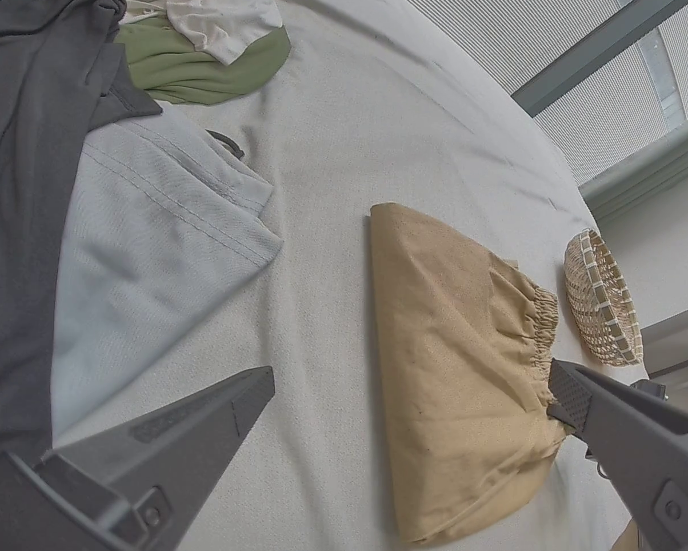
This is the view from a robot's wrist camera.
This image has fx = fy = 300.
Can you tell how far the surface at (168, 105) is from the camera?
161 millimetres
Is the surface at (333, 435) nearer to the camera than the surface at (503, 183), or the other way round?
the surface at (333, 435)
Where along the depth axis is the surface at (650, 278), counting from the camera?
1197 millimetres
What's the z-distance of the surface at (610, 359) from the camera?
370 millimetres
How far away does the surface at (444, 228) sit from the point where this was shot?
250 millimetres
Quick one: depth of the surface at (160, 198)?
150 millimetres
